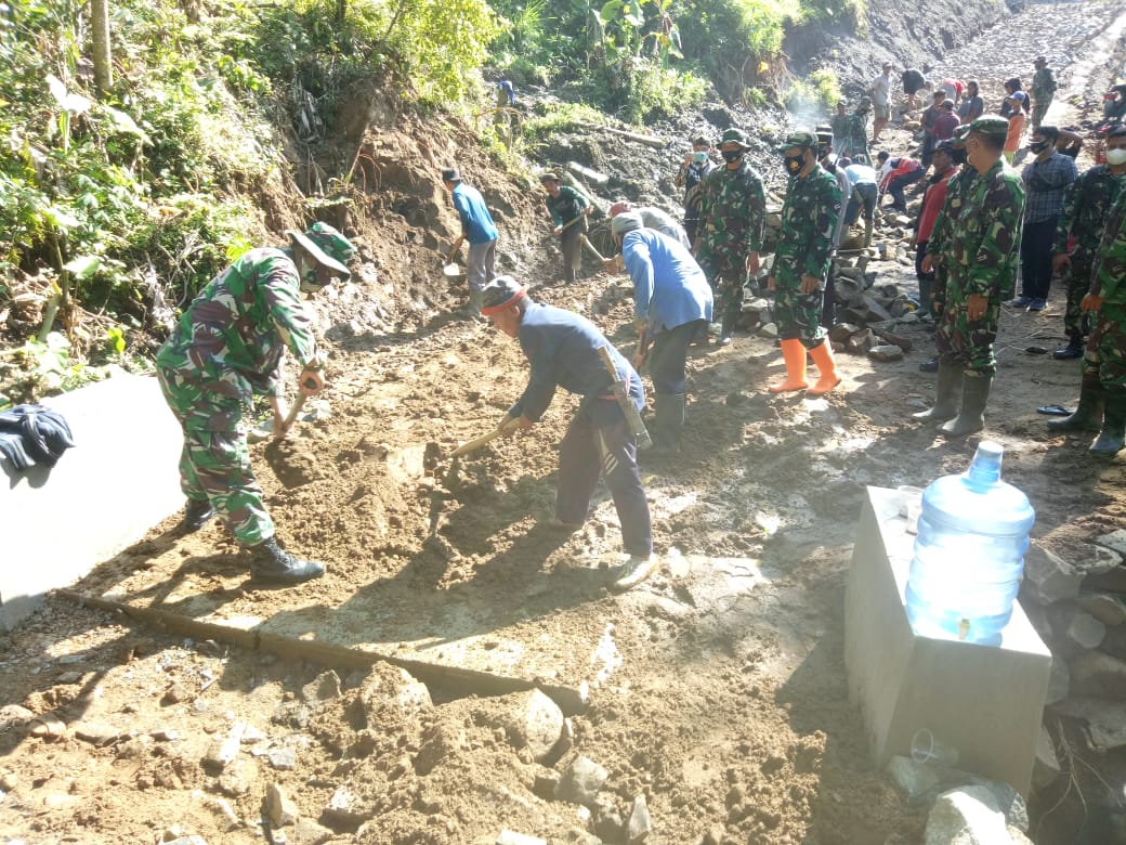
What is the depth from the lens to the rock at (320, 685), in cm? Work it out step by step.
Edge pixels: (301, 698), (340, 680)
Physical size parallel to the image plane ≈ 19.9 cm
Size in pixels = sqrt((340 - 301)^2 + (698 - 680)^2) = 43 px
Focal length ≈ 750 px
Depth = focal length * physical size / size in pixels = 750 * 19.9 / 43 = 347.1 cm
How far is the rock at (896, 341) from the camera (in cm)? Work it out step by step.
Edge pixels: (880, 331), (913, 348)
Physical size parallel to the image plane ≈ 36.4 cm
Size in pixels = sqrt((913 - 880)^2 + (348 - 331)^2) = 37 px
Depth = focal length * physical size / size in pixels = 750 * 36.4 / 37 = 737.8 cm
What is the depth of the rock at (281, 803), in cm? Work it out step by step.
Edge pixels: (276, 783), (276, 828)
Physical size parallel to the image plane ≈ 17.0 cm
Size in pixels = 828 - 783 = 45 px
Depth = focal length * physical size / size in pixels = 750 * 17.0 / 45 = 283.3 cm
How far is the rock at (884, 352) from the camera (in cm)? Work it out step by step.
Edge pixels: (867, 354), (904, 353)
Physical size parallel to the image plane ≈ 34.3 cm
Size in pixels = sqrt((904 - 867)^2 + (354 - 353)^2) = 37 px
Depth = focal length * physical size / size in pixels = 750 * 34.3 / 37 = 695.3 cm
